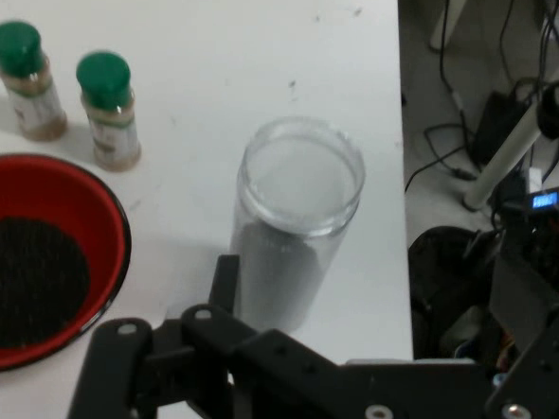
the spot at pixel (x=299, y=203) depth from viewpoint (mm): 276
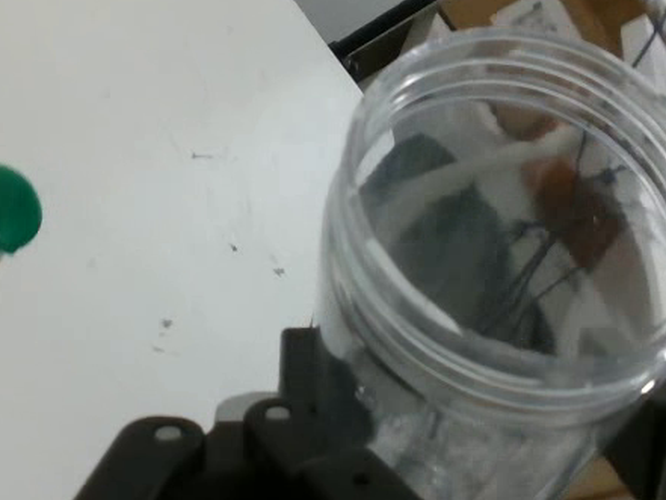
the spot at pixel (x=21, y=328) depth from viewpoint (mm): 478
